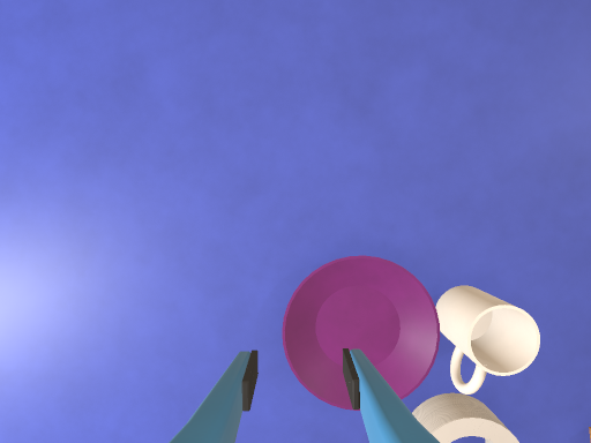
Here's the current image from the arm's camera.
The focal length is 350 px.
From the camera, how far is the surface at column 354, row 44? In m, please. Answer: 0.393 m
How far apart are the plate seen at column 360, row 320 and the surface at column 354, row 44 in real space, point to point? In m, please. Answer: 0.310 m
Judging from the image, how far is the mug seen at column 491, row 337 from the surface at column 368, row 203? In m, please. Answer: 0.197 m
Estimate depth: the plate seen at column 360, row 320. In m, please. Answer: 0.401 m
